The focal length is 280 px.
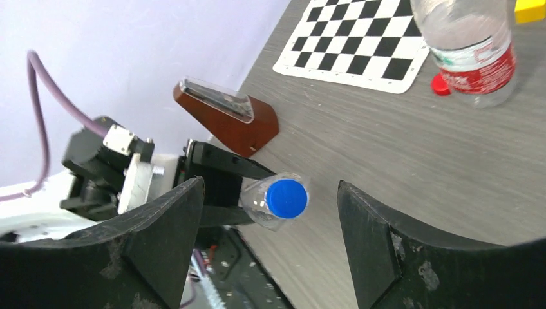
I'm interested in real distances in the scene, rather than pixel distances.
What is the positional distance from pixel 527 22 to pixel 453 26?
0.612ft

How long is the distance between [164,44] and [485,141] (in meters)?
0.66

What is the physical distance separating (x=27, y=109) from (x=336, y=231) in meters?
0.66

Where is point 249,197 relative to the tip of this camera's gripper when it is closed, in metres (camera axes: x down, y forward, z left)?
(0.022, 0.112, 0.020)

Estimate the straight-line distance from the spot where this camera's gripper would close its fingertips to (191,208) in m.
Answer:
0.04

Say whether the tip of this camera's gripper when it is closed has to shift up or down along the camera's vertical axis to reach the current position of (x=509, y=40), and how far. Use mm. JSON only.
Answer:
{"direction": "up", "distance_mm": 119}

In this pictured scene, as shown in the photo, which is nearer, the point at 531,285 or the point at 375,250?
the point at 531,285

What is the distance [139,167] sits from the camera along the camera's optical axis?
0.22 meters

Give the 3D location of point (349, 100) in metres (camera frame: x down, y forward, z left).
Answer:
(-0.093, 0.469, -0.126)

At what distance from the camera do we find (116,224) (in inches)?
3.37

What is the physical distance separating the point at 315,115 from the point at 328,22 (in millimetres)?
215

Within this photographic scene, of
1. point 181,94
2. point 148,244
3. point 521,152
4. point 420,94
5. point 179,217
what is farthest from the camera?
point 181,94

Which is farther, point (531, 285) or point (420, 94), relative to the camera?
point (420, 94)

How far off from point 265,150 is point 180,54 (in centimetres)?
34.4

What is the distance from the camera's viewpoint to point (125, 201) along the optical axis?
0.701ft

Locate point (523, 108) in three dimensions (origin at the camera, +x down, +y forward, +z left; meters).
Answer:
(-0.051, 0.299, -0.270)

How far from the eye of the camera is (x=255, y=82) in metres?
0.69

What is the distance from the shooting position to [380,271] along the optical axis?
0.288 ft

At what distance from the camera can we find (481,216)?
0.958ft

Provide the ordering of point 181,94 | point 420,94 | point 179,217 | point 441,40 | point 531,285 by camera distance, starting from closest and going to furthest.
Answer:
point 531,285 → point 179,217 → point 441,40 → point 420,94 → point 181,94

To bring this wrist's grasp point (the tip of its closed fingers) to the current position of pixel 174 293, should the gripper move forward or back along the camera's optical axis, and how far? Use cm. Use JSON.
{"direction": "back", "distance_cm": 3.9}

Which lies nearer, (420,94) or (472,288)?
(472,288)

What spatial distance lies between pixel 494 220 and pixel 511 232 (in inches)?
0.67

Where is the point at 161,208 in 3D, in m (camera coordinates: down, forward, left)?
(0.019, 0.100, 0.041)

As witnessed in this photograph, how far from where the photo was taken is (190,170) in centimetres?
27.0

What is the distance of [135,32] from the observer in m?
0.62

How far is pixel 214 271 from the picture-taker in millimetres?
541
